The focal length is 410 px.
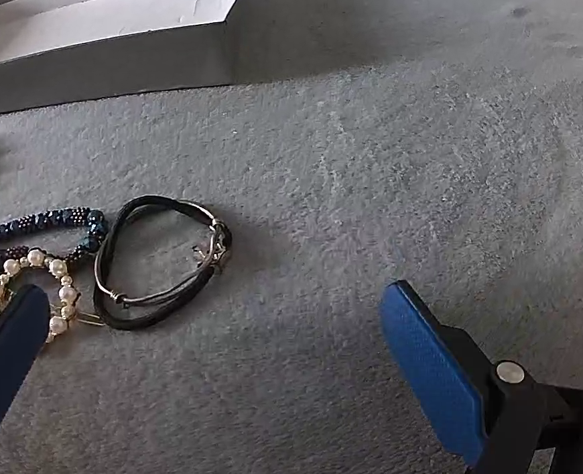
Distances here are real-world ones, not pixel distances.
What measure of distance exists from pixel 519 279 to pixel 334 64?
151mm

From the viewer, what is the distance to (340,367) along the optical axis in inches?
4.71

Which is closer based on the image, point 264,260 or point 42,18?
point 264,260

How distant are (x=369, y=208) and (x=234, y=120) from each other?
80 millimetres

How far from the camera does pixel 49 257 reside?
13.6cm

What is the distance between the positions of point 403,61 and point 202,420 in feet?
0.678

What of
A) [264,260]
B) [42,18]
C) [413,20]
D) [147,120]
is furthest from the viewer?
[42,18]

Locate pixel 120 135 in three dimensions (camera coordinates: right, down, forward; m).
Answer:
(-0.084, -0.050, 0.188)

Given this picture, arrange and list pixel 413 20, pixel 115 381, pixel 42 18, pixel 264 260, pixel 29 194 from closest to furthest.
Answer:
1. pixel 115 381
2. pixel 264 260
3. pixel 29 194
4. pixel 413 20
5. pixel 42 18

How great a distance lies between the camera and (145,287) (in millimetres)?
138

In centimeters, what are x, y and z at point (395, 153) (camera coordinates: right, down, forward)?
(4.6, -3.5, 17.2)

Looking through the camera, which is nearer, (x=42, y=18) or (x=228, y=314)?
(x=228, y=314)

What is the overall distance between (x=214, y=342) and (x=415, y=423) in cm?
6.6

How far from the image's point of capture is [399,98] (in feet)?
0.640

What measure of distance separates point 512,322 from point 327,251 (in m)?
0.071

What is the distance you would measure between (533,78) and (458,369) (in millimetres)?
206

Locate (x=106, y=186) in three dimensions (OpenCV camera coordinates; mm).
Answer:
(-81, -21, 167)

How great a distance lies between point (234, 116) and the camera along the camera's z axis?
19.2cm

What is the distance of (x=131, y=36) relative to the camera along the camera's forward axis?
17.5 cm

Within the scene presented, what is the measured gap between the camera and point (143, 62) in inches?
7.44

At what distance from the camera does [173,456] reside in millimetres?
102

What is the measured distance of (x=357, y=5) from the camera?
0.269 m
